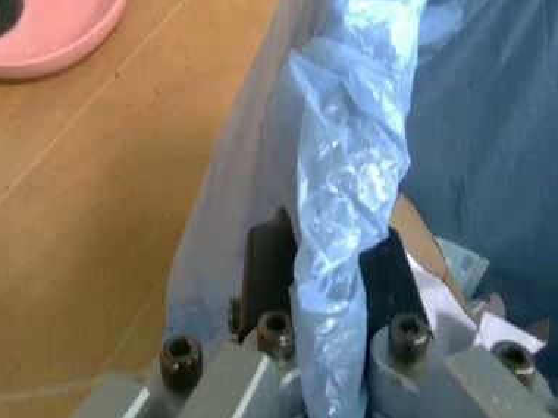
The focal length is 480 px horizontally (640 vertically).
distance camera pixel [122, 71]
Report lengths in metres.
Approximately 0.455 m.
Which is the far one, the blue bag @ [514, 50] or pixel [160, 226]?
Pixel [160, 226], I'd say.
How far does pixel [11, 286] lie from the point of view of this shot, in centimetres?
Around 36.9 cm.
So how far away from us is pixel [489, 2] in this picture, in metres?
0.193 m or so.
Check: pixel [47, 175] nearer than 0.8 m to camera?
yes
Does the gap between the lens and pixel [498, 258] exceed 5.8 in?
yes
